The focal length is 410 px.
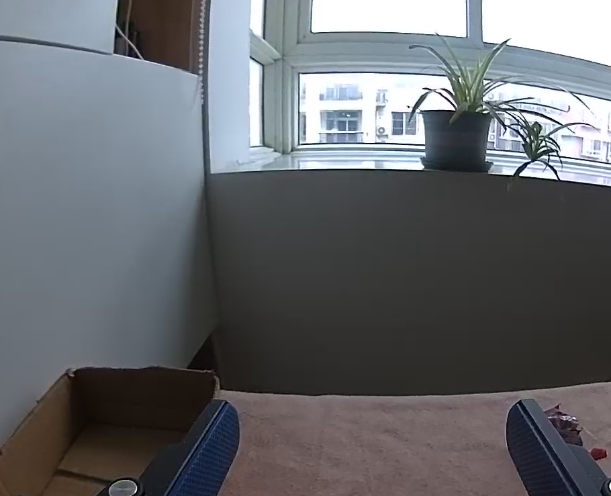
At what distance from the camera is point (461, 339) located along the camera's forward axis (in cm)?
83.2

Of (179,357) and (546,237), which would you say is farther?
(546,237)

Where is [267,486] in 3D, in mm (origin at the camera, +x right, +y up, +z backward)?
(-36, -185, -287)

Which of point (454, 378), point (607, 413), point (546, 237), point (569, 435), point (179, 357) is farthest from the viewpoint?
point (454, 378)

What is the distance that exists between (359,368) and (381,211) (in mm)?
352

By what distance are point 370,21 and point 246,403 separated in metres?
1.46

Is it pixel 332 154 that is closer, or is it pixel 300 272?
pixel 300 272

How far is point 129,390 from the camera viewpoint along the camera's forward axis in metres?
0.35

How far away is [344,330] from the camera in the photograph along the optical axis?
2.830ft

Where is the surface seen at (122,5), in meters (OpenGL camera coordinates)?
(-0.394, 0.502, -0.684)

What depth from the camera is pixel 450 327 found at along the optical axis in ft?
2.72

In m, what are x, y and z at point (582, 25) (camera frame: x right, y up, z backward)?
(1.081, 0.977, -1.247)

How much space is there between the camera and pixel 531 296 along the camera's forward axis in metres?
0.78

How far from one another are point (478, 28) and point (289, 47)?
28.16 inches

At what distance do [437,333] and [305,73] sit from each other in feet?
3.64

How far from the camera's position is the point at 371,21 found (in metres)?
1.39

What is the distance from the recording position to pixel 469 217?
30.12 inches

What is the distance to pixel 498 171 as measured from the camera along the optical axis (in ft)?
2.47

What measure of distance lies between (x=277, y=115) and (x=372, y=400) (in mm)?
1281

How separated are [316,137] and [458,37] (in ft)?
2.21

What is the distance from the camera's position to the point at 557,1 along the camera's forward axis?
4.062 feet

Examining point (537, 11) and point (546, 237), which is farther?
point (537, 11)

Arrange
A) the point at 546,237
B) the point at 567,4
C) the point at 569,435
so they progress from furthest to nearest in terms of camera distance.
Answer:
1. the point at 567,4
2. the point at 546,237
3. the point at 569,435
